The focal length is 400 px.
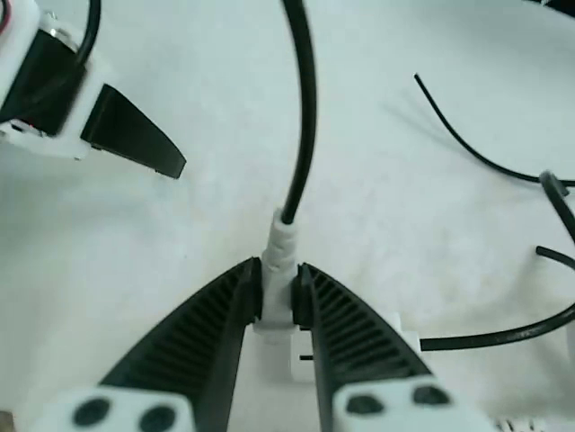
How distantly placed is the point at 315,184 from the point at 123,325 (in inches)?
5.26

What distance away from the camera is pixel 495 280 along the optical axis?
0.210 meters

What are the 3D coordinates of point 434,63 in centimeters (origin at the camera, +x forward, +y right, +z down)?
(33.2, 11.3, -12.4)

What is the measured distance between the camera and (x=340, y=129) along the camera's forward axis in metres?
0.285

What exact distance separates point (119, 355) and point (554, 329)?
20.7 cm

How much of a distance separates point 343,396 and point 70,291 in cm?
18.7

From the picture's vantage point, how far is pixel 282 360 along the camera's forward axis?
18.8 centimetres

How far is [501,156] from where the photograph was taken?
265 millimetres

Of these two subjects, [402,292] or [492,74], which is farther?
[492,74]

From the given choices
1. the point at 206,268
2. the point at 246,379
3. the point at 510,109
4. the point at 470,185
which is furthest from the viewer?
the point at 510,109

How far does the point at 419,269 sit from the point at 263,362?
0.094m

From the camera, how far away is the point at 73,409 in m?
0.070

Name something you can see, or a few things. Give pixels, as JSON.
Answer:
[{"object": "white connector", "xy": [277, 246]}, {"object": "black cord", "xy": [308, 108]}]

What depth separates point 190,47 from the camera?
1.163ft

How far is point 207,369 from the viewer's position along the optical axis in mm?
85

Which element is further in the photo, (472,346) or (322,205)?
(322,205)

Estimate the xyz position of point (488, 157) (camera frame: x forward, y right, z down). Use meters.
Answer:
(0.265, 0.125, -0.039)

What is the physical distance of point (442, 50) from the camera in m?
0.343
